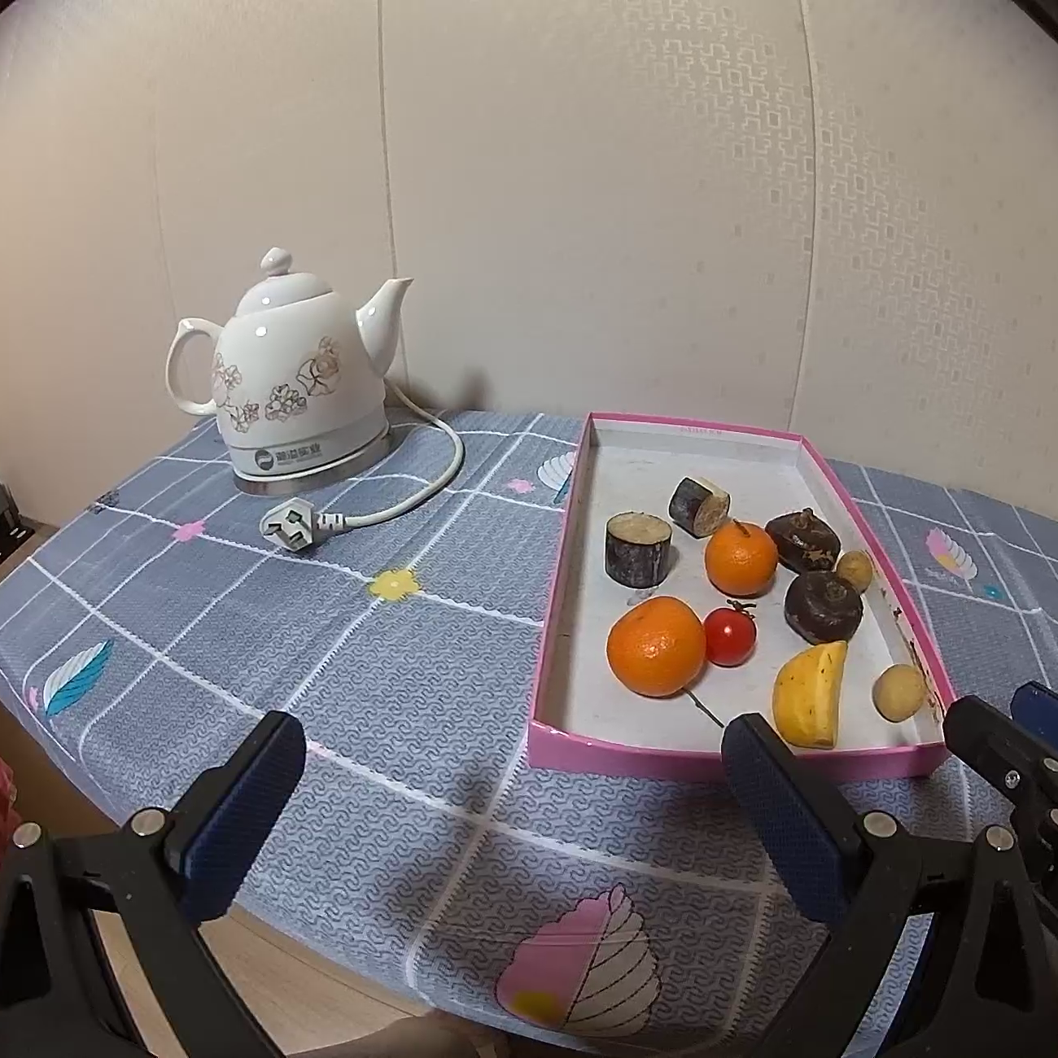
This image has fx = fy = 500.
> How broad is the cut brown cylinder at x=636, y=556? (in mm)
34 millimetres
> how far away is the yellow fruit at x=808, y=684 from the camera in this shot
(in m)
0.173 metres
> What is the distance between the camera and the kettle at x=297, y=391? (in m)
0.333 metres
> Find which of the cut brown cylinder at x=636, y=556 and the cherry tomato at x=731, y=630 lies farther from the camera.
the cut brown cylinder
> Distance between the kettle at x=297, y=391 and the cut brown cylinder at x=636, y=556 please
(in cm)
27.0 centimetres
